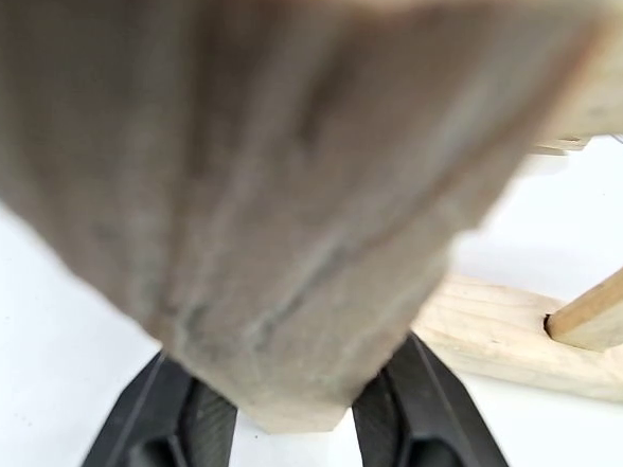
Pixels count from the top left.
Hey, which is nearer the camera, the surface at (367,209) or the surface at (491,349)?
the surface at (367,209)
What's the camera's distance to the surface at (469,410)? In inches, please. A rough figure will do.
2 inches
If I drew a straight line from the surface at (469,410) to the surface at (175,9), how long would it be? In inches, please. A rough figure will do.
3 inches
